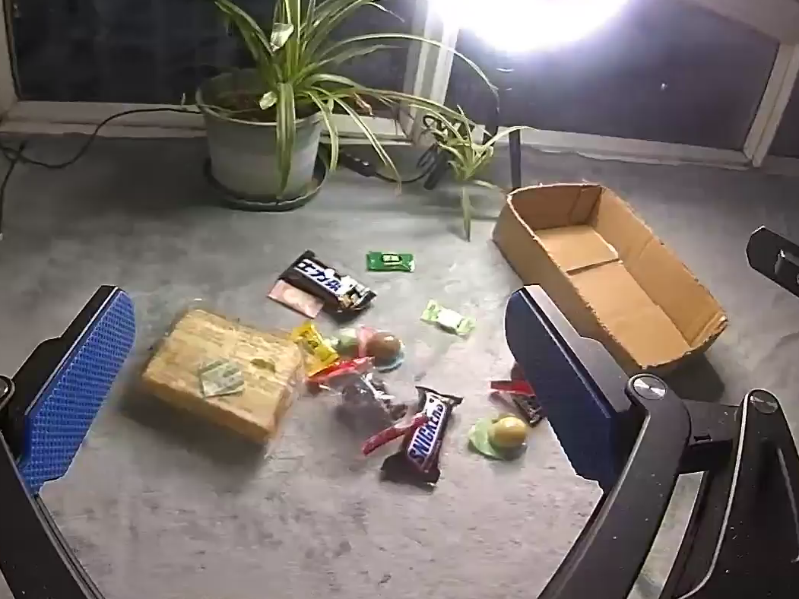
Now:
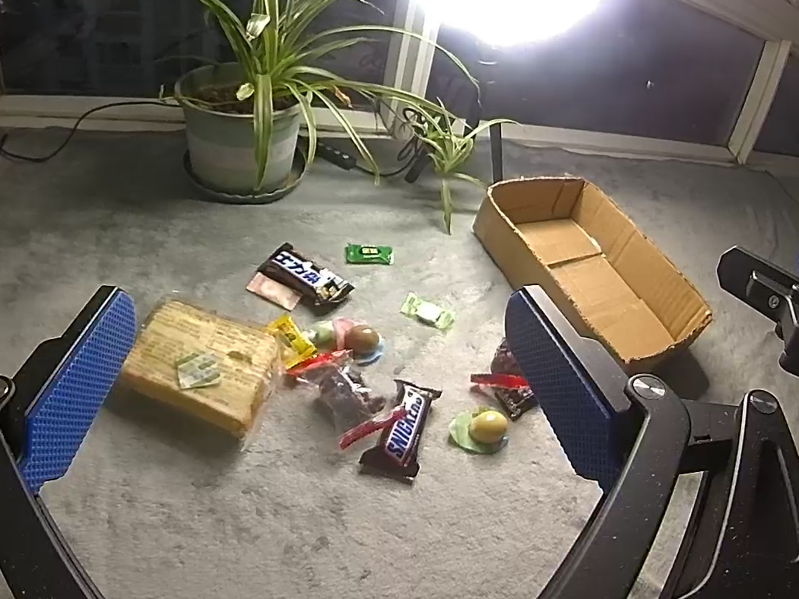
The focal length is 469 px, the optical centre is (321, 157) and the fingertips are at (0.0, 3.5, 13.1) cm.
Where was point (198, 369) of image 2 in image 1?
[221, 376]
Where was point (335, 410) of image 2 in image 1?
[357, 417]
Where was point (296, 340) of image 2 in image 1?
[319, 348]
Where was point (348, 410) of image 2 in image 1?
[370, 417]
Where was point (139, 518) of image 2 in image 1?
[161, 525]
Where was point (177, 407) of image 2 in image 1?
[200, 415]
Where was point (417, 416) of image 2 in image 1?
[438, 422]
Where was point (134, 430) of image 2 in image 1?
[155, 437]
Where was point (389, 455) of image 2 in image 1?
[410, 461]
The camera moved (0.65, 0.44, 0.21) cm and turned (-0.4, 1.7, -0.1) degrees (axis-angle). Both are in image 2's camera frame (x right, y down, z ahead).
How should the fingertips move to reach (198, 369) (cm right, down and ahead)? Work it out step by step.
Same point in image 1: (221, 376)
Lens distortion: too large to triangulate
Estimated depth ≈ 30.4 cm
Right of the camera ≈ -8.8 cm
Down from the camera ≈ 15.2 cm
From the fingertips = (right, down, depth) - fingertips = (-8.8, 15.2, 30.4) - (0.0, 3.5, 13.1) = (-8.8, 11.7, 17.3) cm
Between the fingers? no
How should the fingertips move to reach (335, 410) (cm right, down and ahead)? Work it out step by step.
Same point in image 1: (357, 417)
Lens distortion: too large to triangulate
Estimated depth ≈ 29.6 cm
Right of the camera ≈ 1.0 cm
Down from the camera ≈ 17.8 cm
From the fingertips = (right, down, depth) - fingertips = (1.0, 17.8, 29.6) - (0.0, 3.5, 13.1) = (1.0, 14.3, 16.5) cm
Between the fingers? no
